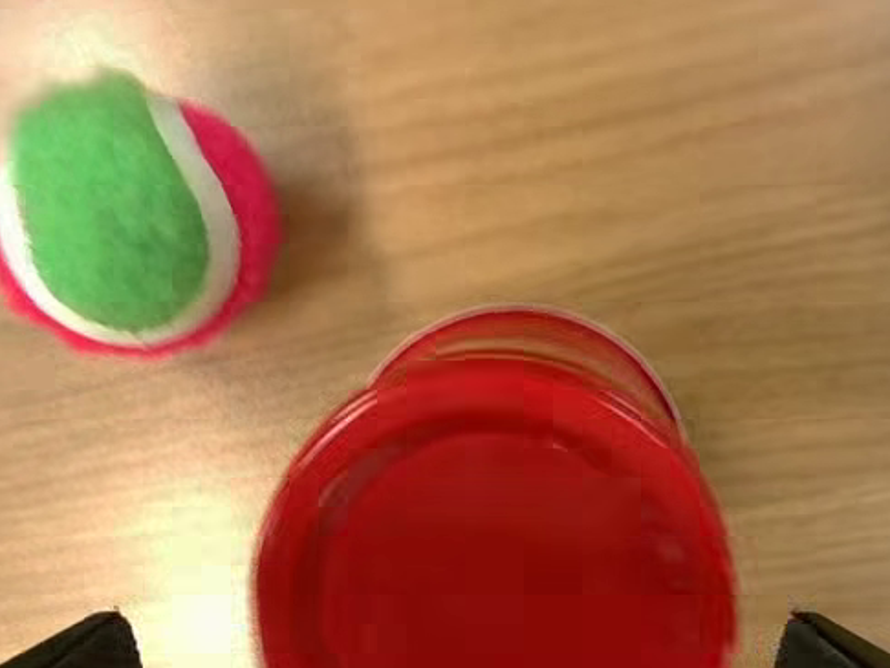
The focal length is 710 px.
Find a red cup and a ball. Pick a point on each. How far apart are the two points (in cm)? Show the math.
Red cup: at (495, 582), depth ≈ 8.9 cm
Ball: at (125, 211), depth ≈ 14.9 cm
Offset in the image plane ≈ 9.7 cm
Depth offset = 14.9 - 8.9 = 6.0 cm
Total distance = √(offset in the image plane² + depth offset²) = √(9.7² + 6.0²) = 11.4 cm
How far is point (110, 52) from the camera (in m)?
0.21
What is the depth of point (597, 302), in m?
0.20
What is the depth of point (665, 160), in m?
0.20
